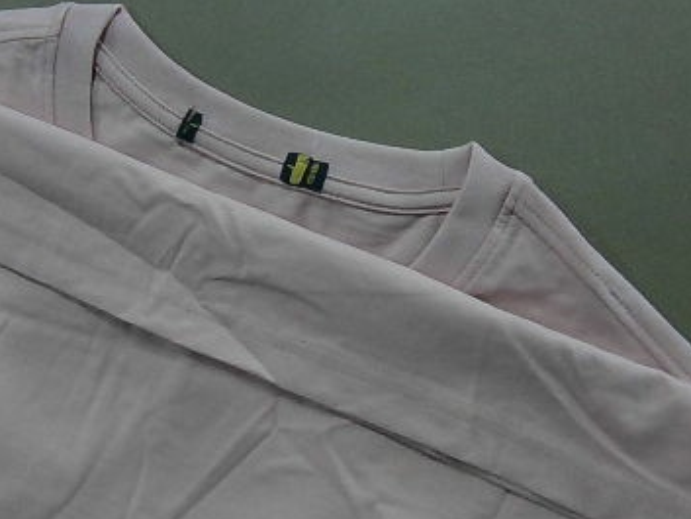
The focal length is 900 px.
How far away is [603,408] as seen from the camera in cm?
31.5

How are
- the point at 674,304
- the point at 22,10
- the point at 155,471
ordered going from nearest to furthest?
the point at 674,304 < the point at 155,471 < the point at 22,10

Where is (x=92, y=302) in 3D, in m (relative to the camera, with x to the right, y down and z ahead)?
(-0.099, 0.017, 0.354)

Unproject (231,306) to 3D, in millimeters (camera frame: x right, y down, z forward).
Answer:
(-43, 18, 338)

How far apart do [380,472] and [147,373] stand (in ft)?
0.317

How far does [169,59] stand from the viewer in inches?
14.15

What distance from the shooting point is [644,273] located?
1.047 ft

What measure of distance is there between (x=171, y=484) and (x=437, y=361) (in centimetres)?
11.1

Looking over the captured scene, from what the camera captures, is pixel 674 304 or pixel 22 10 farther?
pixel 22 10

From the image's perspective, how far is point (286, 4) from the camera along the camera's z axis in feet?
1.157

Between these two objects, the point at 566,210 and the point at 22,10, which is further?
the point at 22,10

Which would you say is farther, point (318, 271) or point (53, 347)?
point (53, 347)

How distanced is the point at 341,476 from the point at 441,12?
17.6 centimetres

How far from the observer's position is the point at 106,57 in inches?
14.33

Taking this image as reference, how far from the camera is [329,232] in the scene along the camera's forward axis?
34.0cm

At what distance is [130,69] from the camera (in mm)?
362

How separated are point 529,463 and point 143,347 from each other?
0.493ft

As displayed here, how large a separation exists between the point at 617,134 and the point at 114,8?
20.2 cm

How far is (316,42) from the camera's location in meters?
0.349

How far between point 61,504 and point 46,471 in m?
0.014

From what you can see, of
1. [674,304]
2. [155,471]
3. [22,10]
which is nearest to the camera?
[674,304]

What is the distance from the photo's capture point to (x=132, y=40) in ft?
1.190

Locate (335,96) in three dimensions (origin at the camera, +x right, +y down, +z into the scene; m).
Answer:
(-0.004, -0.062, 0.346)
